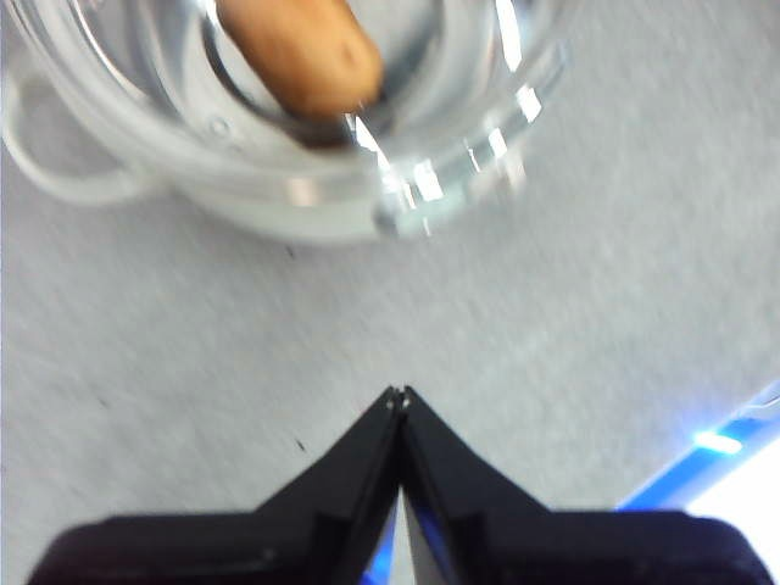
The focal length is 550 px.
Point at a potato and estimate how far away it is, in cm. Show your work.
Position in the image: (307, 48)
Endpoints: (246, 59), (380, 59)
Size in the image = 380 − 246 = 134 px
Real size ≈ 7.0 cm
Distance from the camera = focal length × real size ÷ size in the image = 550 × 7.0 ÷ 134 = 28.7 cm
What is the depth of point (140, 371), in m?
0.349
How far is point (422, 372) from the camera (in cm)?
35.2
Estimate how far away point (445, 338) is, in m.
0.353
